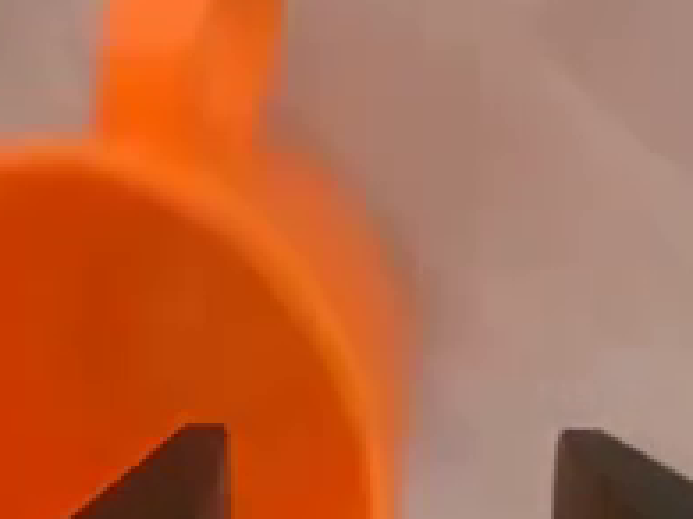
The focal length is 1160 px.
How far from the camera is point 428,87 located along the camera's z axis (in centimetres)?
19.1

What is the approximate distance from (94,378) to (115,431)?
0.010 meters

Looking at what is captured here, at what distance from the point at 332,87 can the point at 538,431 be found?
68 millimetres

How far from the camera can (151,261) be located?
0.612 ft

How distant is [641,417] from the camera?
0.198m

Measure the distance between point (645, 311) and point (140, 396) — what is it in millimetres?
85

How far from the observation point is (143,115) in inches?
5.35

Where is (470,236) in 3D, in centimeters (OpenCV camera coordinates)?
(2.0, -0.4, 19.5)

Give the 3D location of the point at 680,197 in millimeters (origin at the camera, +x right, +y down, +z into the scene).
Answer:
(54, -10, 192)

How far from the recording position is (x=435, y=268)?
0.196m

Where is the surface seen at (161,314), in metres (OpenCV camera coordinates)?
(-0.030, 0.009, 0.190)

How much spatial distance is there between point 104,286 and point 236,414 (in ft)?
0.100

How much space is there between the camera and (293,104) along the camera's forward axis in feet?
0.635

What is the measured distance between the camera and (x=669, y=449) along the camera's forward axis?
0.652ft

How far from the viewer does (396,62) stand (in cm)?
19.1

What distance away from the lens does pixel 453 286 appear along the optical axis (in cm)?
19.7
